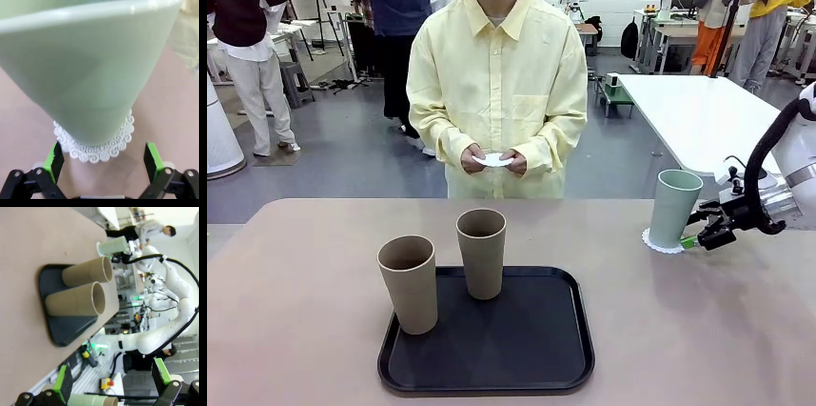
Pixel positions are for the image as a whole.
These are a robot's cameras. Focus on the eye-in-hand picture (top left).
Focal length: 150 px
(1) What distance is the point at (79, 165) from the camera at?
A: 15.3 centimeters
B: 3.3 centimeters
C: 1.5 centimeters
D: 7.1 centimeters
Solution: A
(2) What distance is the point at (12, 139) from the camera at?
A: 16.9 centimeters
B: 32.9 centimeters
Solution: A
(3) What distance is the lacy white coaster at (93, 153) from the camera at?
A: 15.9 centimeters
B: 29.6 centimeters
Solution: A
